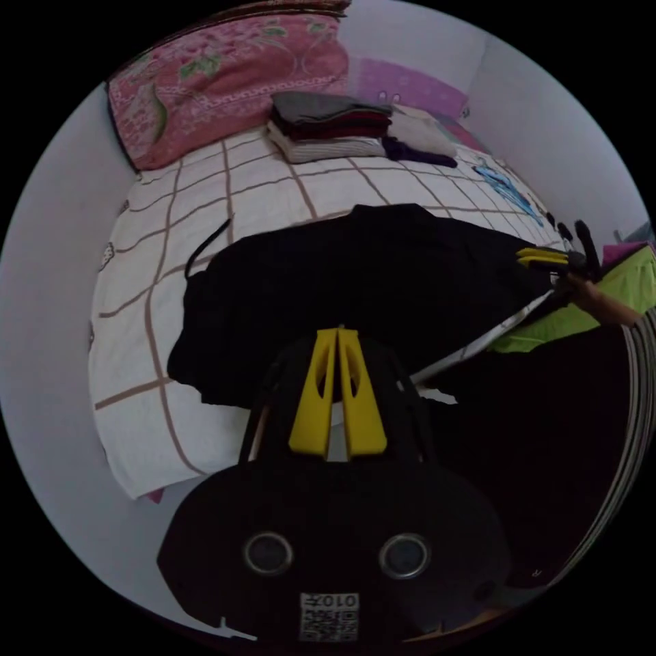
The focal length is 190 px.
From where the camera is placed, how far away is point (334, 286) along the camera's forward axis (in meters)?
0.345

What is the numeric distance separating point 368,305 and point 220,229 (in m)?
0.393

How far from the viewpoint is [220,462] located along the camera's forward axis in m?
0.281

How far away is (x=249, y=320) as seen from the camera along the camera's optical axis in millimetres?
312

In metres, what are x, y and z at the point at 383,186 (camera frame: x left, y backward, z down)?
(-0.162, -0.471, -0.453)

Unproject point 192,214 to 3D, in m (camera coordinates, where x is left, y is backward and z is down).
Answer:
(0.396, -0.399, -0.345)

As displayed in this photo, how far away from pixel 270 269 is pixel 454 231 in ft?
1.638

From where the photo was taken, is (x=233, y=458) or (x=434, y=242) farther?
(x=434, y=242)

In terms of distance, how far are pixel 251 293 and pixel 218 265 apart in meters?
0.096

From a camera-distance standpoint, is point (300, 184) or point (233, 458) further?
point (300, 184)

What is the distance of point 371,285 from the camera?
1.162ft

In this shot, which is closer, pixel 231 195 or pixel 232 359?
pixel 232 359

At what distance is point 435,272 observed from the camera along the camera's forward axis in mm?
378

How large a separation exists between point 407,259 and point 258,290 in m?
0.310

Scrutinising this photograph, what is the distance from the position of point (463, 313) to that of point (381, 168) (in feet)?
1.846

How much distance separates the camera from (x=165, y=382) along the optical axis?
0.291 metres

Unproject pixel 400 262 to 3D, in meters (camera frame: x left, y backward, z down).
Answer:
(-0.149, -0.372, -0.152)

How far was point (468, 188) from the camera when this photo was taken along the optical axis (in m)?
0.554

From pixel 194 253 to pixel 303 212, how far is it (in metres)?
0.278

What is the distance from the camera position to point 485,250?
43.0cm

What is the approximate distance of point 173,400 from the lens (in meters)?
0.287
